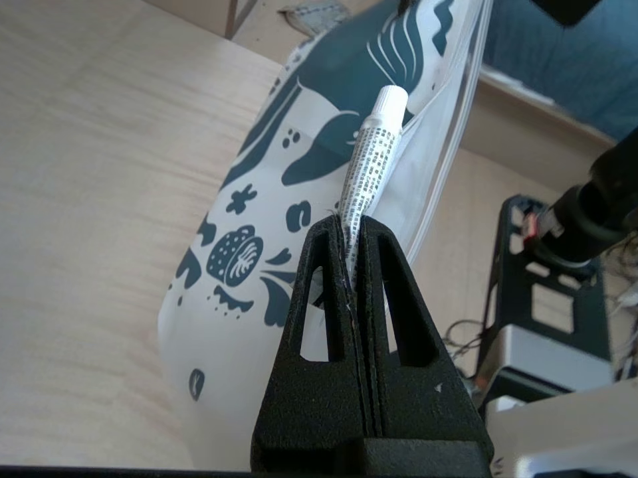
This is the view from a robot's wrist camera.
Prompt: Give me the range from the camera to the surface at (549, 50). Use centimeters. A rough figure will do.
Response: 125 centimeters or so.

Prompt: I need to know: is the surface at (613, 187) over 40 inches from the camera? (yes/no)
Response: No

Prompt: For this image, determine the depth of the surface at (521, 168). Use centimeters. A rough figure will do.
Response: The surface at (521, 168) sits about 166 centimeters away.

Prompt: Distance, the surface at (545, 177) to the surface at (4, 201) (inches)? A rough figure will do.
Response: Just about 69 inches.

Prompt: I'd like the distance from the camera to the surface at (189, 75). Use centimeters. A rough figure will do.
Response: Estimated at 33 centimeters.

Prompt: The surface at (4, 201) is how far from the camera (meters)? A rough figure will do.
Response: Estimated at 0.24 meters.

